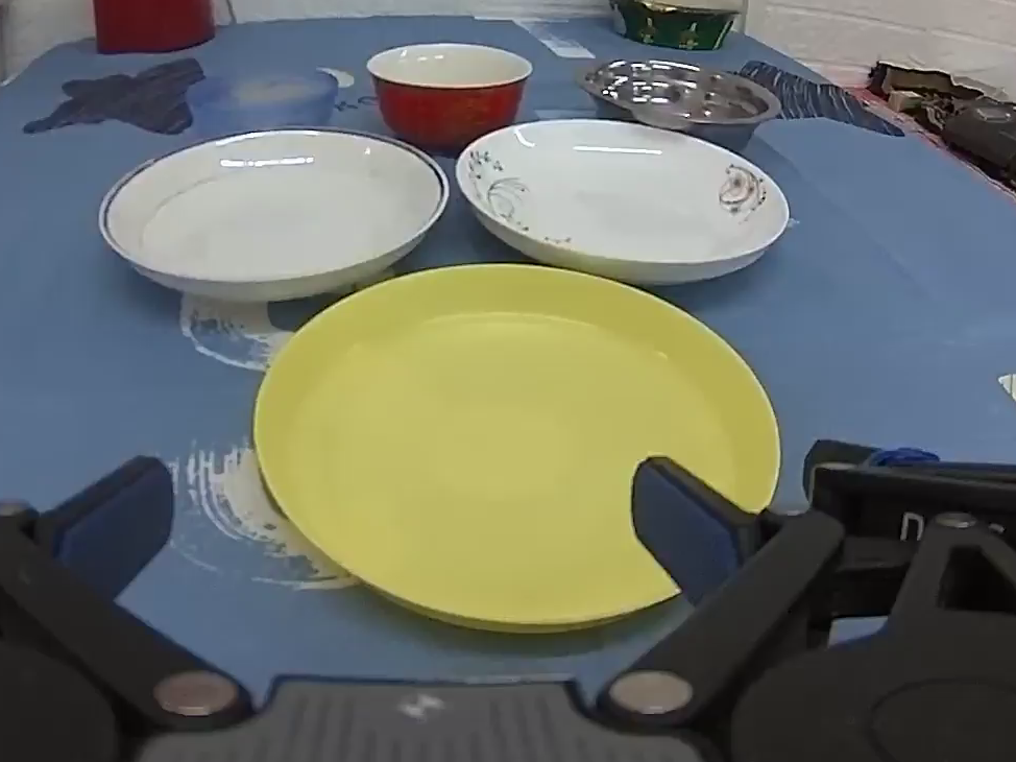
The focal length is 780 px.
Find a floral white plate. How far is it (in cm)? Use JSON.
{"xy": [623, 199], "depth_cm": 44.2}
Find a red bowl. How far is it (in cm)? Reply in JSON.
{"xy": [448, 95], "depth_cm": 46.2}
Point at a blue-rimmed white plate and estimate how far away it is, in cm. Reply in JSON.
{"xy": [271, 215], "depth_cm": 41.0}
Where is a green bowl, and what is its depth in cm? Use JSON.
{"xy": [674, 12], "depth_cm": 77.6}
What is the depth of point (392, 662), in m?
0.195
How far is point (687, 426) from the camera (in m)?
0.277
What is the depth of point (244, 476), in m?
0.256
